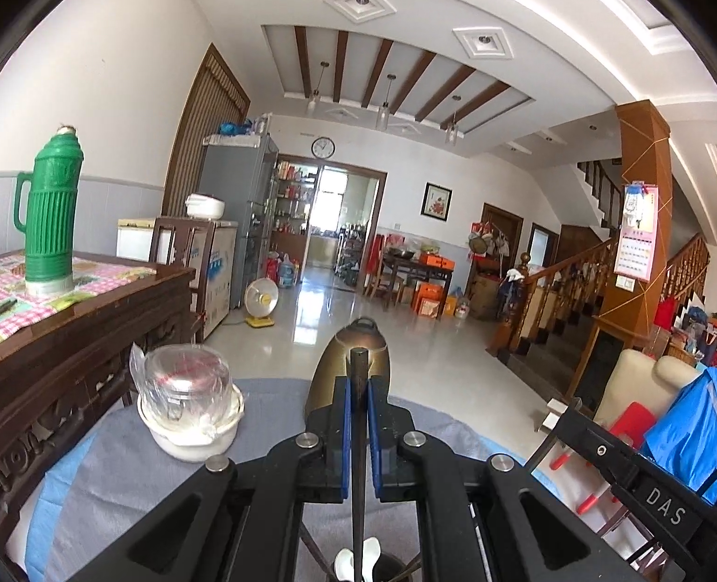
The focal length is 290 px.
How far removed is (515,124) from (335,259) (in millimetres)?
3487

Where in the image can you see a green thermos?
(52, 214)

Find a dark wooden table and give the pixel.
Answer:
(75, 326)

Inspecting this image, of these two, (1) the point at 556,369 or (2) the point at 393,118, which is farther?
(2) the point at 393,118

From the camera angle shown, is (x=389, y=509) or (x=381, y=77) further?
(x=381, y=77)

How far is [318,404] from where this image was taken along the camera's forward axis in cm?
47.4

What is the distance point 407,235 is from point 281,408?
4.238 metres

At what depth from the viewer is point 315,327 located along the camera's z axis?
2732mm

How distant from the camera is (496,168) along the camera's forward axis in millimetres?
4351

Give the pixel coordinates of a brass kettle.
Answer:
(331, 376)

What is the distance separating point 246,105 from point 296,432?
13.129ft

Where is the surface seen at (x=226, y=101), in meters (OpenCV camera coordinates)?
(-1.459, -2.177, 2.463)

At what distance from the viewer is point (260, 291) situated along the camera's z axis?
7.973 feet

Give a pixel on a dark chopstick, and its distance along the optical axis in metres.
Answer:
[359,410], 0.113 metres

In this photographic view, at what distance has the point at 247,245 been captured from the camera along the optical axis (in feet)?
8.785

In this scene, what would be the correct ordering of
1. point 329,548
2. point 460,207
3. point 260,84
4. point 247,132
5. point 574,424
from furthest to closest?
point 460,207 > point 260,84 > point 247,132 > point 329,548 > point 574,424

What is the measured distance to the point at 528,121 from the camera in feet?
7.763

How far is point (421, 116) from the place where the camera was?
130.68 inches

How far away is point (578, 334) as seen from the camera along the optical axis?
8.120 feet

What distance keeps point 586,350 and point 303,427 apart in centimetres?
215.5

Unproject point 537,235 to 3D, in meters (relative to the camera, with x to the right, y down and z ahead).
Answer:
(3.489, -1.144, 4.752)
